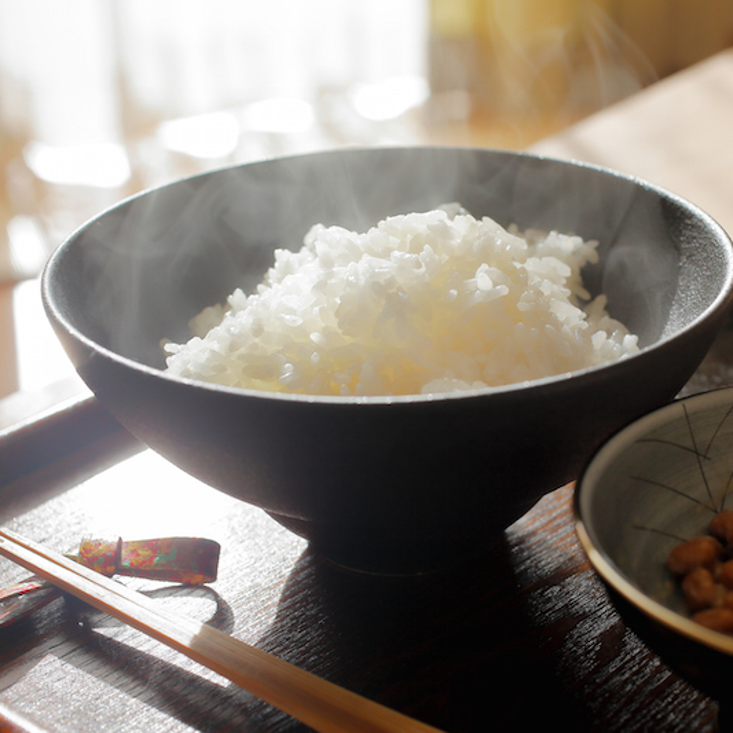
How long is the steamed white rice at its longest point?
8.4 centimeters

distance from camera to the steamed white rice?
24.4 centimeters

